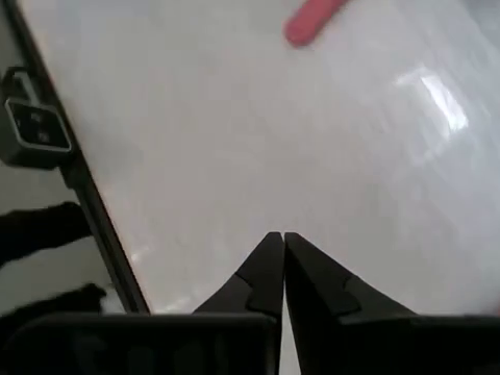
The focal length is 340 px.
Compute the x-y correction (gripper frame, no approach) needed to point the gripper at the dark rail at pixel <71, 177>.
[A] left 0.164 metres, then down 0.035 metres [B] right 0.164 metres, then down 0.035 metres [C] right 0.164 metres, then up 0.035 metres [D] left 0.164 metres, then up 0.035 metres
A
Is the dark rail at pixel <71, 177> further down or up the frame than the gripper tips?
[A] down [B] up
B
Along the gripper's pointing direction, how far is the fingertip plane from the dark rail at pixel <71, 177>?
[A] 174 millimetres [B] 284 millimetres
A
